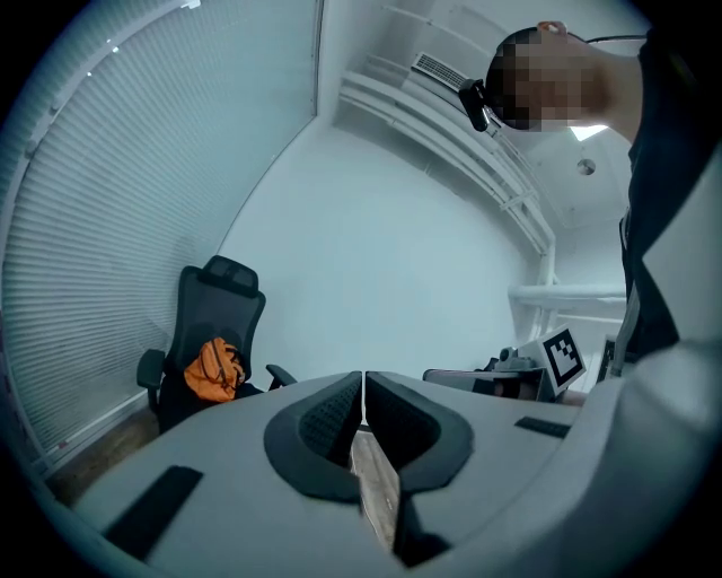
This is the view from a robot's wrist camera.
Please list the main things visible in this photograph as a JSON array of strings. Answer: ["office chair", "orange bag", "person", "window blinds", "black-and-white marker", "wall", "ceiling pipes", "gripper jaws"]
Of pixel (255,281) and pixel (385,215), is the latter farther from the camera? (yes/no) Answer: Yes
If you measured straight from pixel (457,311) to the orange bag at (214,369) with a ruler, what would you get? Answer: 6.1ft
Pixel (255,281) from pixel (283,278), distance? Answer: 0.8ft
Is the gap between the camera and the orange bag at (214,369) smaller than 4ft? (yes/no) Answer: Yes
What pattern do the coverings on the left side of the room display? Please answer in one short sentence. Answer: They display a pattern of narrow, parallel horizontal lines.
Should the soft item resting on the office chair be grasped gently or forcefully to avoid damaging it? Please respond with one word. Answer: Gently
